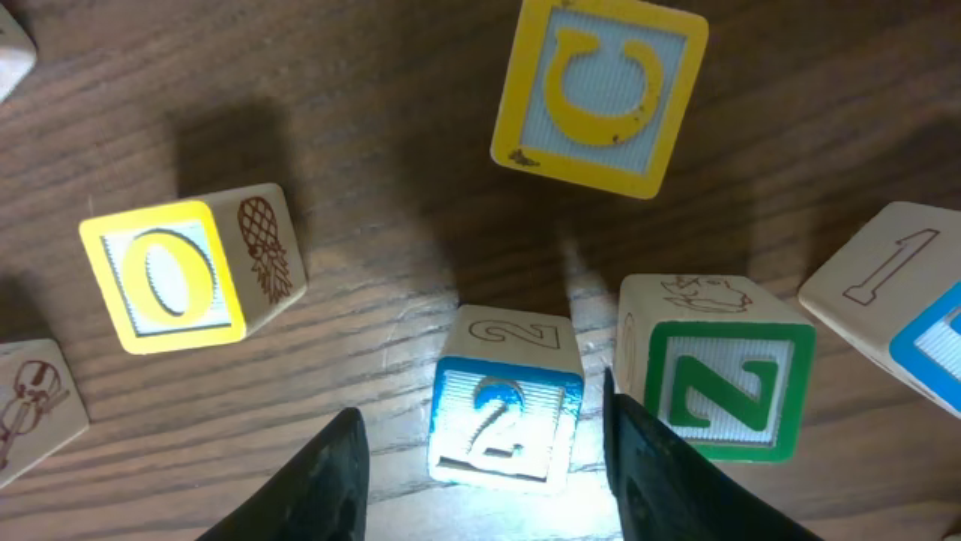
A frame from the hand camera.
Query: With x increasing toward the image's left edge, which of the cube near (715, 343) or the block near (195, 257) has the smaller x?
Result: the cube
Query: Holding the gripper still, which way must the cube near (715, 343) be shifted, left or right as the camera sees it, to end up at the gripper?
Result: left
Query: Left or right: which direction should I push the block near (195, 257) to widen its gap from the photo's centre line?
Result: left
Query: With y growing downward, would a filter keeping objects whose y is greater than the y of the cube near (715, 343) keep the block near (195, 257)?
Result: no
